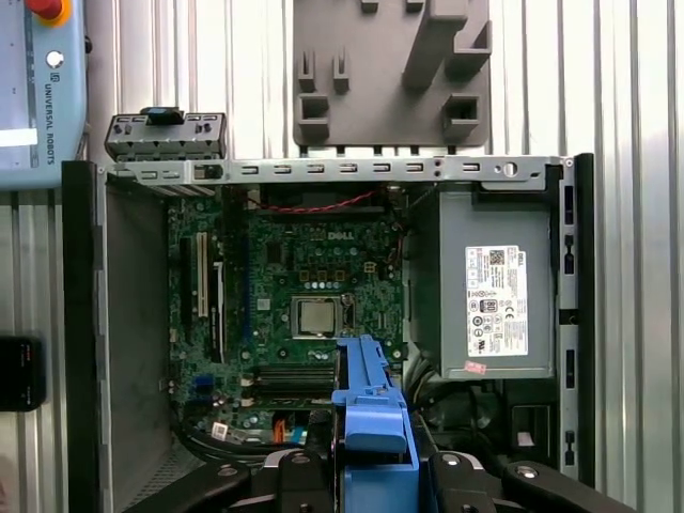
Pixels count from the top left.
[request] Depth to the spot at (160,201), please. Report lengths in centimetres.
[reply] The depth of the spot at (160,201) is 43.0 centimetres.
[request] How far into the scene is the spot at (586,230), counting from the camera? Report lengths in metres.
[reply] Seen from the camera, the spot at (586,230) lies at a depth of 0.281 metres.
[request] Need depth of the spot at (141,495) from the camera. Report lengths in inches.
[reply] The camera sees the spot at (141,495) at a depth of 14.0 inches.
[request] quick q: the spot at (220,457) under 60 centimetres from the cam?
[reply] yep
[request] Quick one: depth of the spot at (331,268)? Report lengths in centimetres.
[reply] The distance from the camera to the spot at (331,268) is 43.8 centimetres.
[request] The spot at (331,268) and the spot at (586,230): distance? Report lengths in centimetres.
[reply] The actual distance between the spot at (331,268) and the spot at (586,230) is close to 23.6 centimetres.
